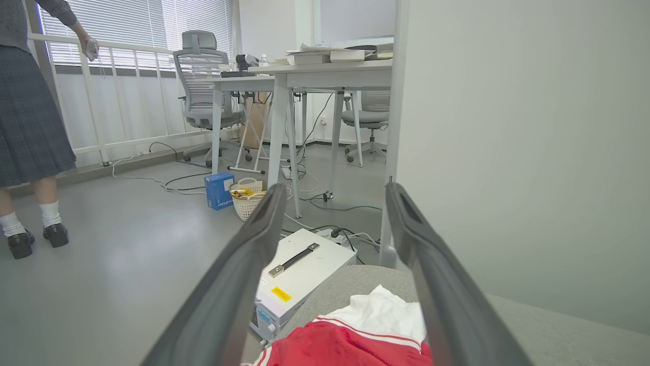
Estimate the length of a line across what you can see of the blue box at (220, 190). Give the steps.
True size ≈ 21.5 cm
Opposite edges: (218, 174), (223, 207)
Apparent size = √((223 - 218)² + (207 - 174)²) = 33 px
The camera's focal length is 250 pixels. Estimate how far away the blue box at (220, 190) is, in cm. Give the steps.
Distance = focal length × true size / apparent size = 250 × 21.5 / 33 = 162.9 cm
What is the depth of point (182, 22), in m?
2.449
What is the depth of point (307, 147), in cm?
328.1
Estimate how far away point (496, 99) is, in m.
0.487
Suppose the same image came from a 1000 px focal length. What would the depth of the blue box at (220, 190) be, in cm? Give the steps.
Distance = focal length × true size / apparent size = 1000 × 21.5 / 33 = 651.5 cm
